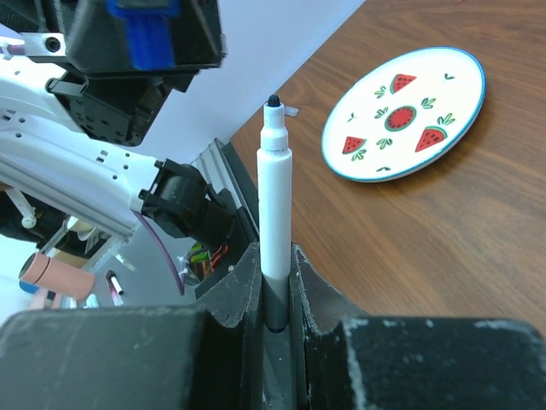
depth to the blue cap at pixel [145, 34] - 0.07m.
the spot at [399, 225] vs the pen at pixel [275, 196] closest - The pen at pixel [275, 196].
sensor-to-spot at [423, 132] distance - 0.38m.
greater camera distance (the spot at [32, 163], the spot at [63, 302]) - The spot at [63, 302].
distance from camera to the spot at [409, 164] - 0.37m.
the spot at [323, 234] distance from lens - 0.42m.
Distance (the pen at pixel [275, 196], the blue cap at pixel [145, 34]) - 0.05m.
